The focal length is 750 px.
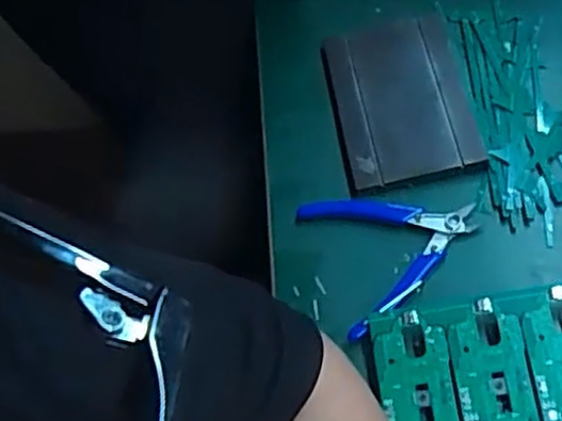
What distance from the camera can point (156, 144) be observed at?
57.3 centimetres

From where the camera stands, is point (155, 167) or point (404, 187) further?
point (155, 167)

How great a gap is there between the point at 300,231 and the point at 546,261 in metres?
0.170

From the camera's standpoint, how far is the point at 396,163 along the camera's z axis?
0.529 m

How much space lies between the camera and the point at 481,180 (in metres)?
0.520

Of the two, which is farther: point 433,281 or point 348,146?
point 348,146

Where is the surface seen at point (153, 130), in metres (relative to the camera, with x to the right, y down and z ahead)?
(-0.094, -0.059, 0.569)

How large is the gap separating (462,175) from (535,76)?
0.111 metres

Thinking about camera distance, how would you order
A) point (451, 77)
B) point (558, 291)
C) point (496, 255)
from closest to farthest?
point (558, 291)
point (496, 255)
point (451, 77)

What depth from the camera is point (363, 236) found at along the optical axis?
0.520m

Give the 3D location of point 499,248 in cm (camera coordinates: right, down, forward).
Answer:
(15.1, 2.6, 50.1)

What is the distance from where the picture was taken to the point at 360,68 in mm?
571

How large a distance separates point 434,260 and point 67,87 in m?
0.293

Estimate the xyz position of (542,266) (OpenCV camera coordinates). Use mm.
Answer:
(175, 38, 485)

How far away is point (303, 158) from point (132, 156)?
0.432ft

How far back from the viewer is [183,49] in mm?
533

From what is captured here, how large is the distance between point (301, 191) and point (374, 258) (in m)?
0.073

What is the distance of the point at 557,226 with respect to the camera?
1.647 feet

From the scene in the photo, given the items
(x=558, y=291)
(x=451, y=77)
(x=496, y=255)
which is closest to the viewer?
(x=558, y=291)

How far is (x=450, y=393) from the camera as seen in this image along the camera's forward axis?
1.466 ft

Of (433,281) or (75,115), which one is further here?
(75,115)

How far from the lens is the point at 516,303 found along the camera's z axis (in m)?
0.460

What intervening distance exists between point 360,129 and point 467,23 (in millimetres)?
129
